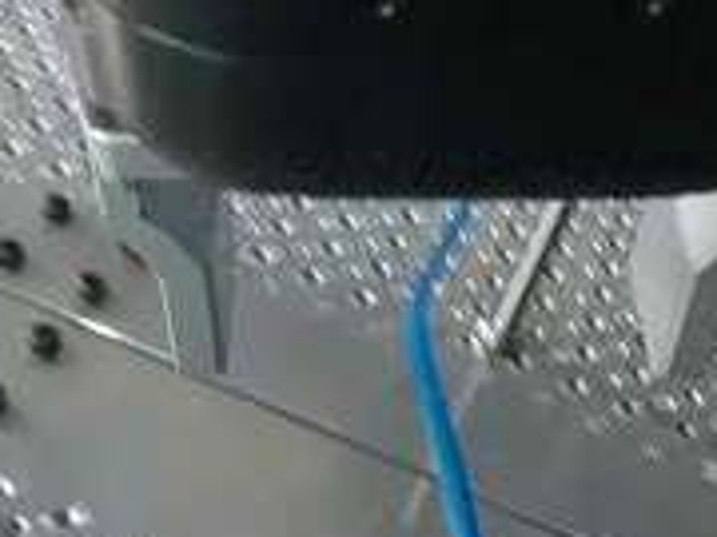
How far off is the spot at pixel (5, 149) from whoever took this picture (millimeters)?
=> 437
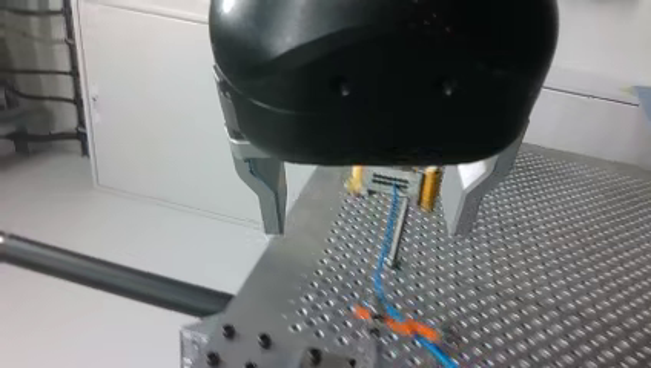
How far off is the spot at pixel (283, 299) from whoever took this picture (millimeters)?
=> 423
